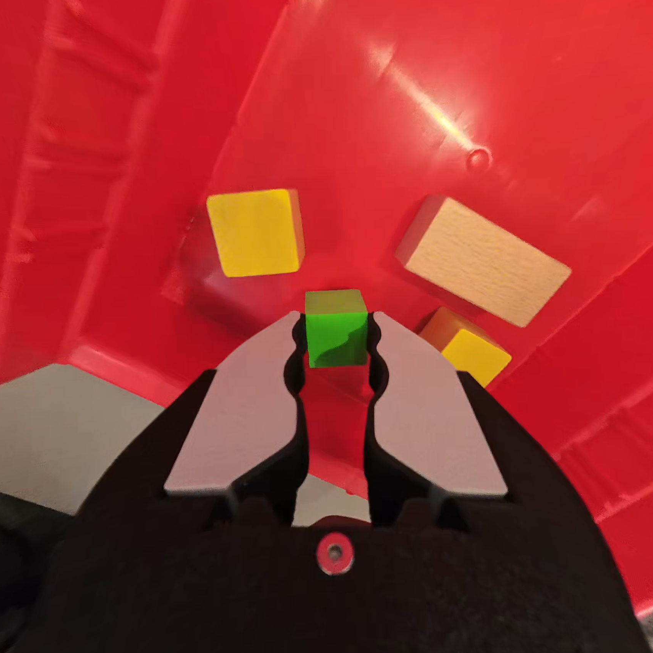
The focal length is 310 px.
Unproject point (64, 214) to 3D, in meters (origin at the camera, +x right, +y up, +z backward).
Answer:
(-0.066, 0.028, -0.083)

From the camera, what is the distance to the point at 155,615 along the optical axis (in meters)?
0.042

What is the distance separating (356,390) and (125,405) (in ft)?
0.468

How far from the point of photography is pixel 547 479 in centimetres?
6.1

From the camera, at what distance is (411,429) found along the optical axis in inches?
2.88

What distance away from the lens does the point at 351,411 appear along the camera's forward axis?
0.175 m

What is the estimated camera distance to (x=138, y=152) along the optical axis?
3.70 inches

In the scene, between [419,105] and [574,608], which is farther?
[419,105]

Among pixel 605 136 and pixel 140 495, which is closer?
pixel 140 495

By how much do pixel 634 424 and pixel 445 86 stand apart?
152mm

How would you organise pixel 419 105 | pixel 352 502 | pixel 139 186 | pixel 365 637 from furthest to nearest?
pixel 352 502 → pixel 419 105 → pixel 139 186 → pixel 365 637

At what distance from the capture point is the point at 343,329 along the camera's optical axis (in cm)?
12.4

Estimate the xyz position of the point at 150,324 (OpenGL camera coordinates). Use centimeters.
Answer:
(-7.9, 0.0, -14.3)

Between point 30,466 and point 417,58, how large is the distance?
322mm

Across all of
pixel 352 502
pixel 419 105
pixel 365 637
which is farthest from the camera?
pixel 352 502

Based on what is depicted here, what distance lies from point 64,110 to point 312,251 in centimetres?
9.5

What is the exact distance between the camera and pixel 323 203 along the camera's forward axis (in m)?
0.142

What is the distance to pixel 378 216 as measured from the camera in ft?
0.469

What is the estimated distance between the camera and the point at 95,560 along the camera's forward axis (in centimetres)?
5.1

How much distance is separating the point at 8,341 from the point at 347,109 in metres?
0.138

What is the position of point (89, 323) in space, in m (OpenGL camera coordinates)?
(-0.087, 0.000, -0.118)

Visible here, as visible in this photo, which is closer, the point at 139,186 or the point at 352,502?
the point at 139,186

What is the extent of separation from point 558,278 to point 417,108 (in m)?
0.088
